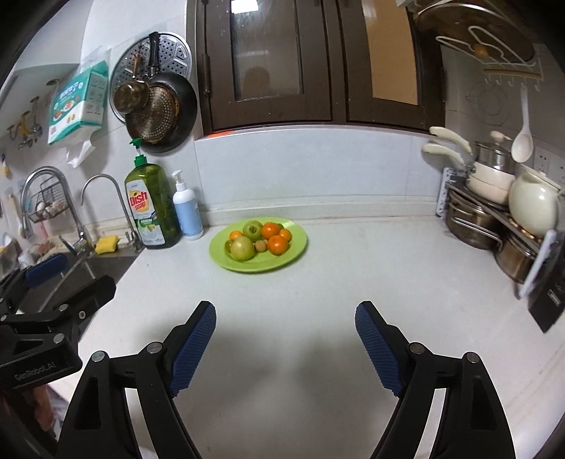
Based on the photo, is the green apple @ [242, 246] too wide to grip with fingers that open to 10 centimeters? nope
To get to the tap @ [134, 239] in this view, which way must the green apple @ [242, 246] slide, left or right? left
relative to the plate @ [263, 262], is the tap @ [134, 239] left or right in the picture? left
